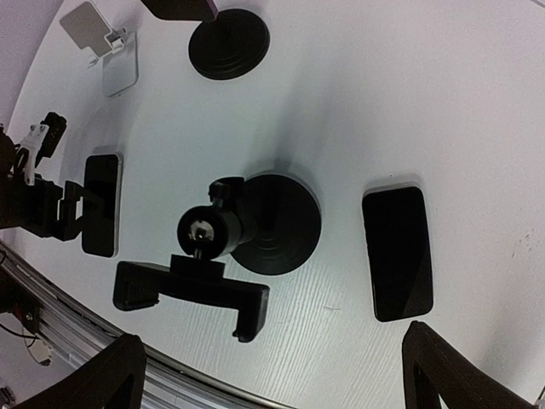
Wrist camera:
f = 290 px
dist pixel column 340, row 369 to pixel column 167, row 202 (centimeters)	29.9
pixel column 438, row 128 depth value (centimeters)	29.9
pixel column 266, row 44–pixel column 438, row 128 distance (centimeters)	23.9
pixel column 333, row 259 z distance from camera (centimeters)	31.6
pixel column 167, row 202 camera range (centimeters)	36.0
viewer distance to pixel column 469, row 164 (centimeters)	28.9
